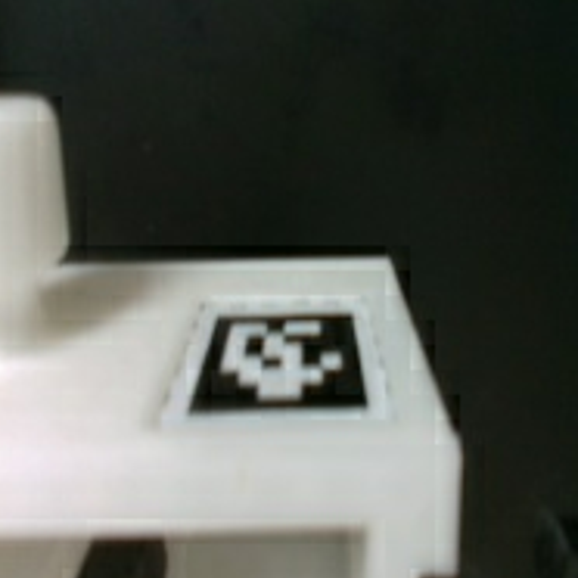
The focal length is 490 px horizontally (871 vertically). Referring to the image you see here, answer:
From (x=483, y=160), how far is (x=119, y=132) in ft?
0.319

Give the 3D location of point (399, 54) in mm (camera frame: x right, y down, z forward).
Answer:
(29, -34, 126)

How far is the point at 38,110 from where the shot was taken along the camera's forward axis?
0.063 meters

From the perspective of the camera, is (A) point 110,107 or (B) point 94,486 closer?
(B) point 94,486

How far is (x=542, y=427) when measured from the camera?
143 millimetres

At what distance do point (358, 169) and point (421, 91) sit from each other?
20mm

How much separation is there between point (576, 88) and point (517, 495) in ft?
0.227

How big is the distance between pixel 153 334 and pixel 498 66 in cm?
10.0

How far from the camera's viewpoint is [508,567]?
0.152 meters

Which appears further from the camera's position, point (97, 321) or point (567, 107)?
point (567, 107)

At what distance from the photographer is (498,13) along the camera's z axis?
0.124 metres

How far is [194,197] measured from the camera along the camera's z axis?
0.135 metres

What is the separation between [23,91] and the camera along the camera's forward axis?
0.132m

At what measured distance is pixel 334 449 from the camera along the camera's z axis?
0.048 metres

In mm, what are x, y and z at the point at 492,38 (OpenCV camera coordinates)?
(53, -36, 125)

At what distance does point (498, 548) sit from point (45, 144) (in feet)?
0.466

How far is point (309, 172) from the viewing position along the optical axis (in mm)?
133

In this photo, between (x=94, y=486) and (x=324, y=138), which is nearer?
(x=94, y=486)

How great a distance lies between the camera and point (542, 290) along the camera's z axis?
5.36 inches

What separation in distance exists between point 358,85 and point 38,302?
0.087 metres

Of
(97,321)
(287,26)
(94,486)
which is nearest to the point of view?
(94,486)

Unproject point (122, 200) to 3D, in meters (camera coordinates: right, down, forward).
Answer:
(-0.045, -0.014, 0.136)

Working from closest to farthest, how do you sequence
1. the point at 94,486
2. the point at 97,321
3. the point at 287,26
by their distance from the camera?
1. the point at 94,486
2. the point at 97,321
3. the point at 287,26
